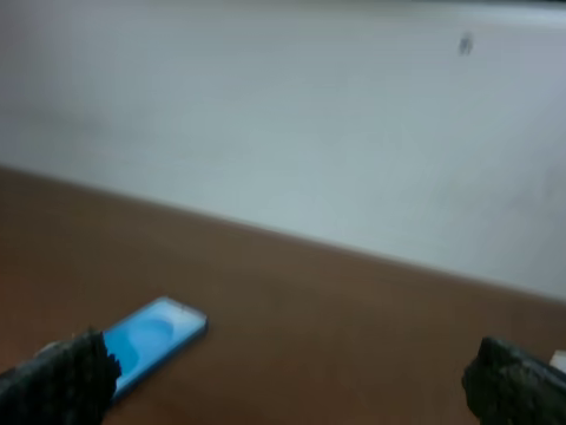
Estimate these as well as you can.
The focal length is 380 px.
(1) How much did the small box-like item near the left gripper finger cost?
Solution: I can't tell its price from the photo.
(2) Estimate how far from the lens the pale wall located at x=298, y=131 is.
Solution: ~63.9 cm
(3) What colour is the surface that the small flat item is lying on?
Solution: The surface is brown.
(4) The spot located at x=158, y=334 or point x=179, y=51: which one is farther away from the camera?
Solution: Point x=179, y=51
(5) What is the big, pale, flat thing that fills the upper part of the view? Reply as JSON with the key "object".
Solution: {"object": "wall"}
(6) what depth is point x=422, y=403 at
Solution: ~35.6 cm
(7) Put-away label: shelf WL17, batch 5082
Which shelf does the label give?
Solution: The label gives shelf WL17.
